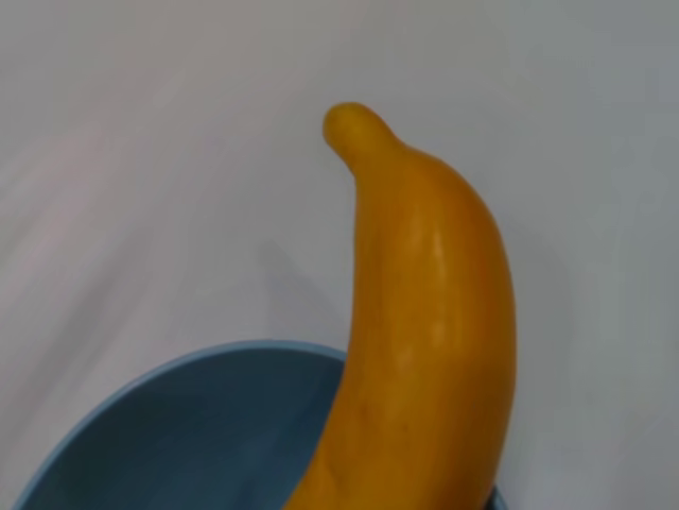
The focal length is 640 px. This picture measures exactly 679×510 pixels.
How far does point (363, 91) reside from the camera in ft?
1.103

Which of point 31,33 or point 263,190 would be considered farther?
point 31,33

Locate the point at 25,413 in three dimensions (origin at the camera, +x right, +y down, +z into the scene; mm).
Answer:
(-138, 68, 280)

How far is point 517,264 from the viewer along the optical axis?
10.92 inches

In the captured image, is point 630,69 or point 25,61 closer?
point 630,69

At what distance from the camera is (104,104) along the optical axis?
1.186 ft

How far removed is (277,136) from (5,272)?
0.149 meters

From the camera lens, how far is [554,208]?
0.286m

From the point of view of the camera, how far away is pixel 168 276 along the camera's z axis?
302 mm

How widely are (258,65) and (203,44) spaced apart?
40 millimetres

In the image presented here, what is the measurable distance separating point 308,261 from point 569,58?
0.167 m

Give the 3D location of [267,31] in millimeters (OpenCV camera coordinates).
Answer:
(-45, -128, 369)

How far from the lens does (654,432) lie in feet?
0.781

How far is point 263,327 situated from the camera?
11.11 inches

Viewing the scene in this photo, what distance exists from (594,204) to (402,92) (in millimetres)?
112

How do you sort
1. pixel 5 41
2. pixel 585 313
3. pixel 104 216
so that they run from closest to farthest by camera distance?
pixel 585 313
pixel 104 216
pixel 5 41

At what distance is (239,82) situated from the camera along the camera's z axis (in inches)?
13.92

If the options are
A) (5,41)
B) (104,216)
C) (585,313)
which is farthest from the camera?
(5,41)

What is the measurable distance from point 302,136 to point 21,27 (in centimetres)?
21.2

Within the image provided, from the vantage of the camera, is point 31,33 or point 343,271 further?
point 31,33

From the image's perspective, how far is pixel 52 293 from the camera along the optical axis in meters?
0.307

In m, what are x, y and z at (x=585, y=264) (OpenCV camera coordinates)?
(0.100, 0.003, 0.272)
